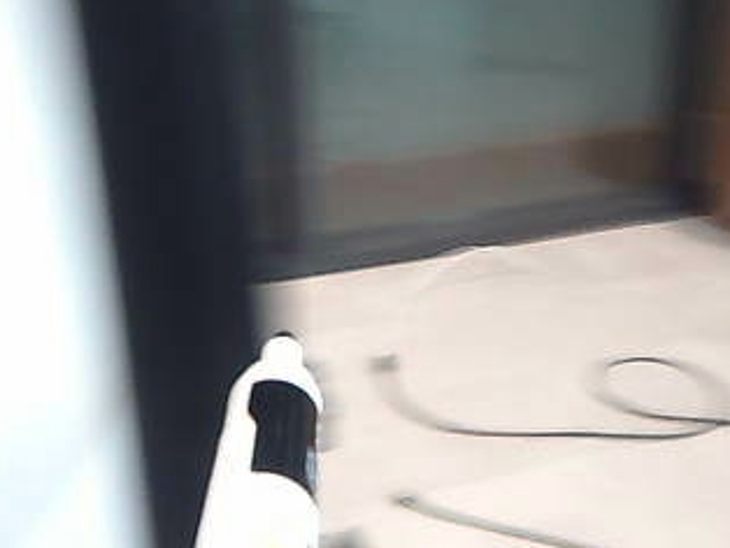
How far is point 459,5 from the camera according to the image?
2487 millimetres

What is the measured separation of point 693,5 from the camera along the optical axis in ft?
8.885

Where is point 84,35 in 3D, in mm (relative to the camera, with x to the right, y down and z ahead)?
(-52, -44, 195)

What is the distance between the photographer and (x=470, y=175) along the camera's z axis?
8.762 ft

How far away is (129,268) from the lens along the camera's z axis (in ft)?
0.696

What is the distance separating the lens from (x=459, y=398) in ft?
6.671

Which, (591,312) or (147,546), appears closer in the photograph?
(147,546)

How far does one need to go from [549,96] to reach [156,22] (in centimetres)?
255.3

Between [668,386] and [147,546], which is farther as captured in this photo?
[668,386]

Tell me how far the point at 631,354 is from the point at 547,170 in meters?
0.698

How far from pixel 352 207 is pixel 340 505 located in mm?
1021

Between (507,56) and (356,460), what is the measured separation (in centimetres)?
118.8

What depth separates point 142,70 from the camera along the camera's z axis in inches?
7.70

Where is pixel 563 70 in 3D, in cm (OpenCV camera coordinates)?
(49.1, -50.4, 265.1)

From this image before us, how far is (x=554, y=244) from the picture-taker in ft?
9.088

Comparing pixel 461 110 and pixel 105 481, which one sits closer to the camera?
pixel 105 481

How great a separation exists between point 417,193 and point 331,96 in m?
0.348

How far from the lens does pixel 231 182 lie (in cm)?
20.2

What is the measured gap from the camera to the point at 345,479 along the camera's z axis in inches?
70.22

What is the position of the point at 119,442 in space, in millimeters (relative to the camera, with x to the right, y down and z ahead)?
(-54, 37, 229)

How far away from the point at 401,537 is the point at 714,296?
1.164 meters
